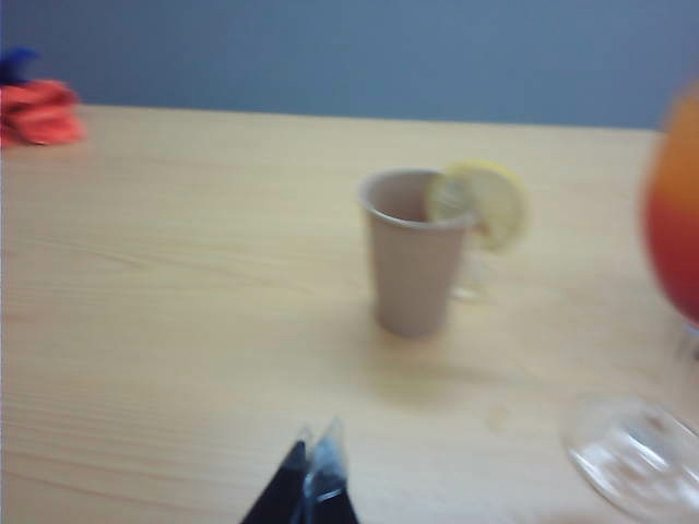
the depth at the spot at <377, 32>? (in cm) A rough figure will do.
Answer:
roughly 63 cm
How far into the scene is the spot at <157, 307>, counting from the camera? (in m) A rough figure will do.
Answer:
roughly 0.36 m
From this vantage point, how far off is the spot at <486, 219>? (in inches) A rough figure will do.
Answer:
roughly 11 in
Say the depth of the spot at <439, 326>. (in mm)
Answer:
roughly 334 mm
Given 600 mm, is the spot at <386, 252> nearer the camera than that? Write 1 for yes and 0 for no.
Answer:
1
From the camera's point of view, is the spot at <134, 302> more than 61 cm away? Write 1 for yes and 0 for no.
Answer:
0
